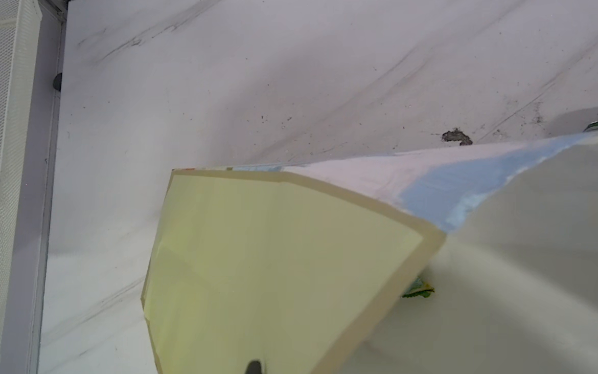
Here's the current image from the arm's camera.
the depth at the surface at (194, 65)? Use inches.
18.4 in

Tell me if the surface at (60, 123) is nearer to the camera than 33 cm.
no

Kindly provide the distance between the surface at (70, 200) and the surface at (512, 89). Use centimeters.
57.1 cm

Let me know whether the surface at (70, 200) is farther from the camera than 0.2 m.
yes

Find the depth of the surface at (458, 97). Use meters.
0.426 m

